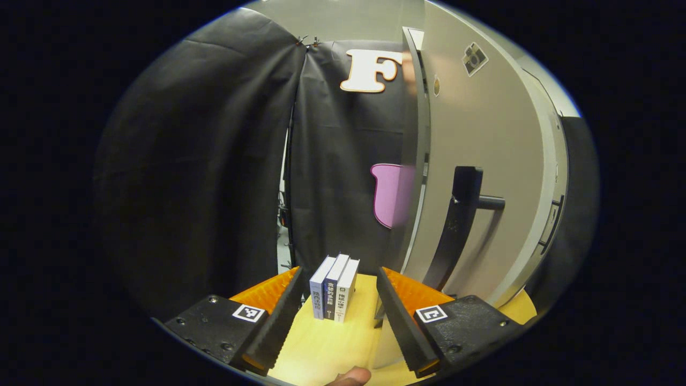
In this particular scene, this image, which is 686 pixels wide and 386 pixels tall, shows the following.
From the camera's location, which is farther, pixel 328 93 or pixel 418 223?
pixel 328 93

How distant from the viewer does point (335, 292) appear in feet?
1.394

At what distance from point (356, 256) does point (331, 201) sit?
0.339m

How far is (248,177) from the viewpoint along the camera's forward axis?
0.544 m

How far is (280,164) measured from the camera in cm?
66.6

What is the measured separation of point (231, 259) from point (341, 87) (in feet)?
3.014

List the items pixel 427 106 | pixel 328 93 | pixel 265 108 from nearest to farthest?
pixel 427 106, pixel 265 108, pixel 328 93

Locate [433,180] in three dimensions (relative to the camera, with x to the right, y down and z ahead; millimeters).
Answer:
(161, -30, 271)

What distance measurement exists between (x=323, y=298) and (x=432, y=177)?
19.05 inches

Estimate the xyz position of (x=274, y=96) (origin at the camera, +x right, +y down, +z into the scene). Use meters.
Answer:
(-0.268, -0.447, 0.533)

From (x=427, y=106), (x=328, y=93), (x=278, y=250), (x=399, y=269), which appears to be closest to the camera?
(x=427, y=106)

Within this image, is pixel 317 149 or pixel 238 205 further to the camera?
pixel 317 149

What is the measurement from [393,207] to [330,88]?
67.3 centimetres

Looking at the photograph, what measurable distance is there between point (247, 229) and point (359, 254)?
0.533m

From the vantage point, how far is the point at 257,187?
0.591m

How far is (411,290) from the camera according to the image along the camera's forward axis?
0.092 m

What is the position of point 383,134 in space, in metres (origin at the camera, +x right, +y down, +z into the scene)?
(0.168, -0.282, 0.646)

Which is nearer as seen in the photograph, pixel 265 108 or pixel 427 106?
pixel 427 106

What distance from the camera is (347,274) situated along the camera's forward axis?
468 mm

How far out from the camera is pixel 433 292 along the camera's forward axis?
3.24 inches

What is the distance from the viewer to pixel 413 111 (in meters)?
0.328

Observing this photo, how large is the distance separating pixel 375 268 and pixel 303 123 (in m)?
0.867

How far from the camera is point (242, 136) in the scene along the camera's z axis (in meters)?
0.469
